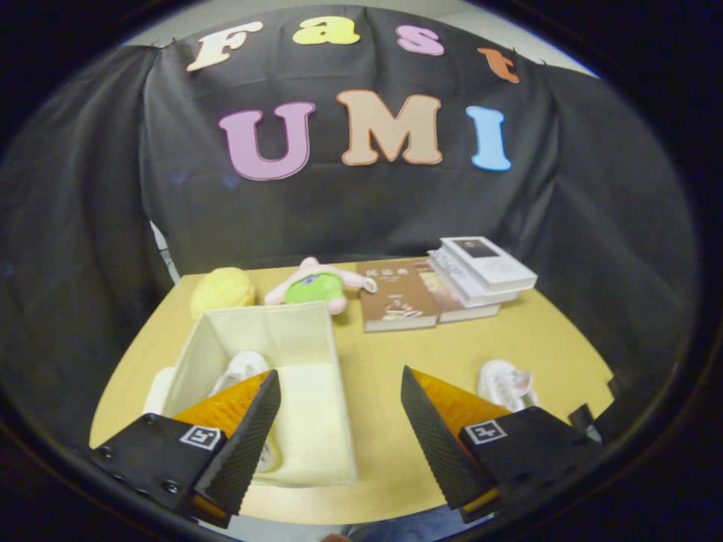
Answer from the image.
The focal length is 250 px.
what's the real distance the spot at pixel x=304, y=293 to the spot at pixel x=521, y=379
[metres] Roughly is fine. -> 0.45
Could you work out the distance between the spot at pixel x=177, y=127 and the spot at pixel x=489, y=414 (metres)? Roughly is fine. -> 1.05
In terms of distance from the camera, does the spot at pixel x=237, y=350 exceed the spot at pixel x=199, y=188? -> no
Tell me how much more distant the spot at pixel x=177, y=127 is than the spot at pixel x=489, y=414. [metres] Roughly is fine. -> 0.45
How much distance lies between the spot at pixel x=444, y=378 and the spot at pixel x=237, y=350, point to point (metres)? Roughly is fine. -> 0.38
